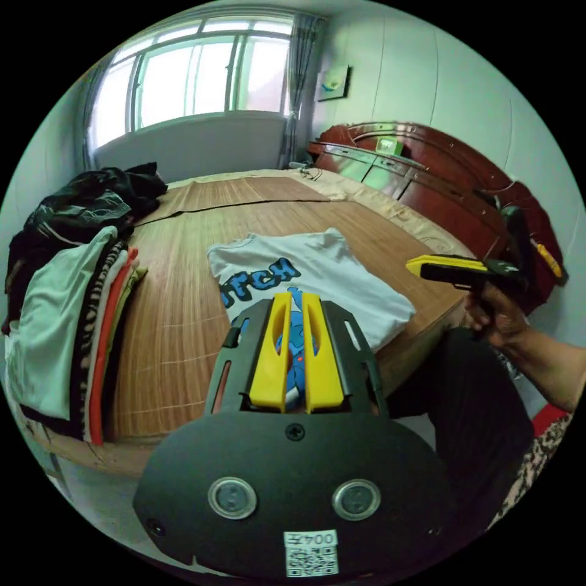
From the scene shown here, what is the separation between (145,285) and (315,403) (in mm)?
501

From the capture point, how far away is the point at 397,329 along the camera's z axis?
30.1cm

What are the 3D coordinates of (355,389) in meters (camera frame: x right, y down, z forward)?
(0.025, 0.038, 0.064)

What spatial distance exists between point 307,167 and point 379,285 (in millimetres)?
2004

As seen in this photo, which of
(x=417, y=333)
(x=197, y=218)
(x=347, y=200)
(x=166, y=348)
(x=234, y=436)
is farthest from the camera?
(x=347, y=200)

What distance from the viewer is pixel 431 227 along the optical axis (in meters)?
0.727

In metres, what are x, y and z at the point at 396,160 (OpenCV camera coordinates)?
(0.737, -0.994, 0.879)

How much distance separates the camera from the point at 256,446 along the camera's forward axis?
0.134ft

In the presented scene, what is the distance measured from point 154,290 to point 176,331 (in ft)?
0.508

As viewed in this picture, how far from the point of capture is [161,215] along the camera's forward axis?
64.2 cm

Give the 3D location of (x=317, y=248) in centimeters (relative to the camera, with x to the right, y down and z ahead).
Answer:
(5.9, -12.9, 43.8)

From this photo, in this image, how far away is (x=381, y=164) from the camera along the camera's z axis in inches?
38.60

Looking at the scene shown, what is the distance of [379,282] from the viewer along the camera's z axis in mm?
363

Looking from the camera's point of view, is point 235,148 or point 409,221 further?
point 235,148

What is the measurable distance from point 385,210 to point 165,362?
1219mm

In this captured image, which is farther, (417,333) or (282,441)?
(417,333)

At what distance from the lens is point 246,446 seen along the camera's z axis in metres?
0.041

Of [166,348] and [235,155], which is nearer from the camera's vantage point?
[166,348]

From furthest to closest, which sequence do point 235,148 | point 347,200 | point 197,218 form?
point 235,148 → point 347,200 → point 197,218

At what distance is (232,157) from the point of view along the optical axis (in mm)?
1742

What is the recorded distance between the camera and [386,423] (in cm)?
4.6

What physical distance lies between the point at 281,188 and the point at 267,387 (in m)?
1.211

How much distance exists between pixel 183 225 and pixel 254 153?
6.881 ft
